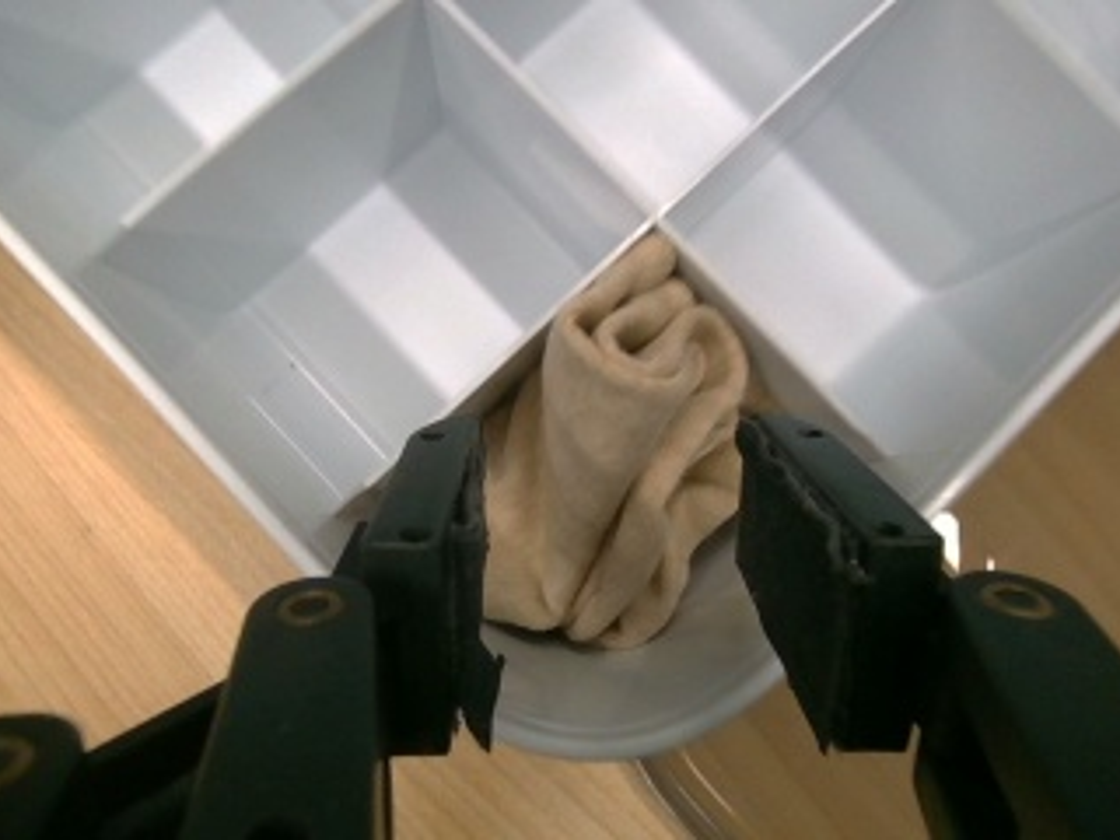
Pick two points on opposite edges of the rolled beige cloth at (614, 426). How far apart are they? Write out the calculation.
Real span ≈ 7.2 cm
Opposite edges: (597, 645), (628, 254)
Span in pixels = sqrt((628 - 597)^2 + (645 - 254)^2) = 392 px
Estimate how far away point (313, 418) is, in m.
0.184
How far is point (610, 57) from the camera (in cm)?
19.5
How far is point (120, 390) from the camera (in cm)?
18.5
